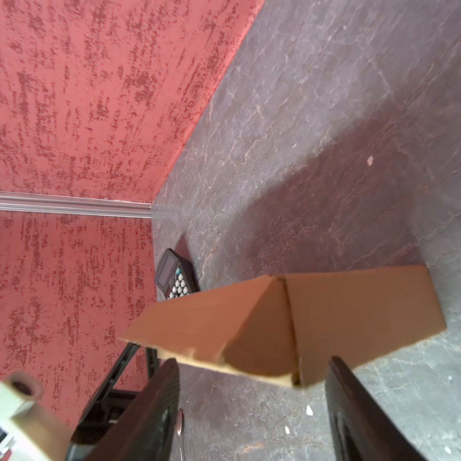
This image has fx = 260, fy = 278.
### What planar nudge makes the fingers point straight at the box at 267,329? Roughly is fine.
Right: 1 cm and up: 1 cm

### The box at 267,329 — how far ahead of the fingertips along the approach axis? Roughly is fine.
1 cm

